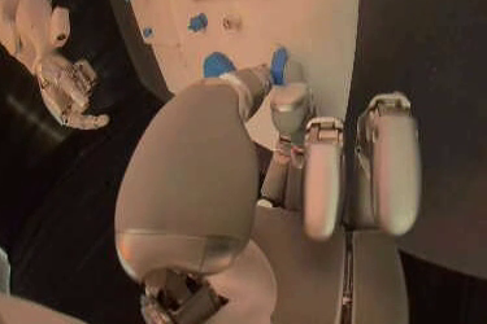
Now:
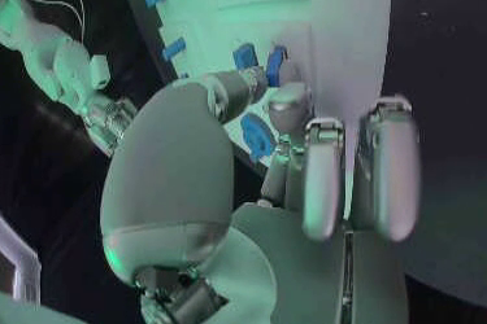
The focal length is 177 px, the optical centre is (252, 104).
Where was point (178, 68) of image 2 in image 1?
[142, 24]
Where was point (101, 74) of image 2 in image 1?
[61, 27]
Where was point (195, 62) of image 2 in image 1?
[158, 9]
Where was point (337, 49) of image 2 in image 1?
out of view
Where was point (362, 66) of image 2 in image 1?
out of view
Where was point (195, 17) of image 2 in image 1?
out of view
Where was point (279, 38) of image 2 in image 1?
out of view
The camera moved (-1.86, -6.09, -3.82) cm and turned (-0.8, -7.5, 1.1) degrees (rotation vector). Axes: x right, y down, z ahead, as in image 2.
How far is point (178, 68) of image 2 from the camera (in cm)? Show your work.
In image 1: (142, 24)
Lens distortion: too large to triangulate
Depth by eye ≈ 34.2 cm
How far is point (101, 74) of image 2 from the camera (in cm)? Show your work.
In image 1: (61, 27)
Lens distortion: too large to triangulate
Depth by eye ≈ 26.1 cm
